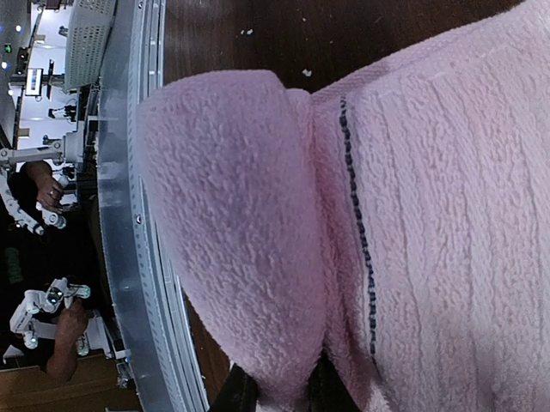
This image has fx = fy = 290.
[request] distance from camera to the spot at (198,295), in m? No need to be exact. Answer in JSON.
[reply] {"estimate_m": 0.07}
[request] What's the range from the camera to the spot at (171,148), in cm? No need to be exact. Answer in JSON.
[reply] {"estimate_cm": 6}
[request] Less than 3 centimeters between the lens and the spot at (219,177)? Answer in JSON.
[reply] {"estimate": false}
